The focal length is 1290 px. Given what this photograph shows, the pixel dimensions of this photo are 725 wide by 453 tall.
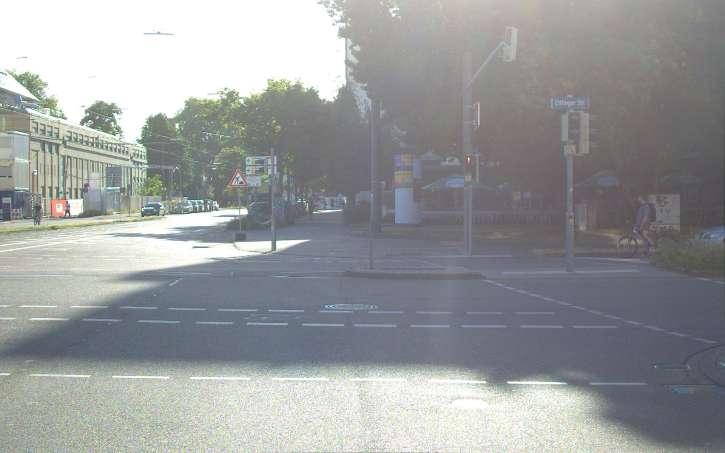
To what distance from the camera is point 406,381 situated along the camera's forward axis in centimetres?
1150

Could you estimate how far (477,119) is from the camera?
4061 cm

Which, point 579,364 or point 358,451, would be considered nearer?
point 358,451

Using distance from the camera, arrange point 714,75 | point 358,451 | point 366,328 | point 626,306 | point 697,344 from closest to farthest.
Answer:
point 358,451 < point 697,344 < point 366,328 < point 626,306 < point 714,75

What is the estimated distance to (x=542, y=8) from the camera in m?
45.8

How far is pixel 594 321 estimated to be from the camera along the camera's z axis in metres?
17.2

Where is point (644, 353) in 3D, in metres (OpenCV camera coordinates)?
(3.07, 1.41, 13.98)

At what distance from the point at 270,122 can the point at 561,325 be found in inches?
2398

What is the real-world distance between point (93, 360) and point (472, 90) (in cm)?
3399

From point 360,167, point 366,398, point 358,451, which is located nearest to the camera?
point 358,451

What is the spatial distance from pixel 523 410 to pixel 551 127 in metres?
34.0

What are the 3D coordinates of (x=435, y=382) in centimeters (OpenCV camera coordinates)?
(66, 141, 1146)

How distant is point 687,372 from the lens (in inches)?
495

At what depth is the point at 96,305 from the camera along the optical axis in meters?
18.6

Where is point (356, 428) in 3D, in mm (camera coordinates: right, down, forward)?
(-26, 1448, 9124)

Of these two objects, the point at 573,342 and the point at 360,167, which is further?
the point at 360,167

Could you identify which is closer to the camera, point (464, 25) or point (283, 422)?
point (283, 422)

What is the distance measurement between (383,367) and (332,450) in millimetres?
4159

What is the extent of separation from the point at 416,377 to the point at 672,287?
11680 millimetres

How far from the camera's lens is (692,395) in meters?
11.0

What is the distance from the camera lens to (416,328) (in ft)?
53.6

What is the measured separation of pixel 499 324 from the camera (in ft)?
55.2

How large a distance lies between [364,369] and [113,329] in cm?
437
